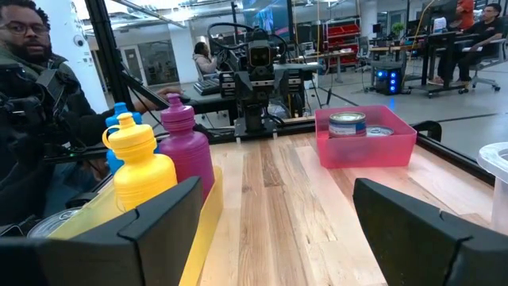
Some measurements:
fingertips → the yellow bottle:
8.3 inches
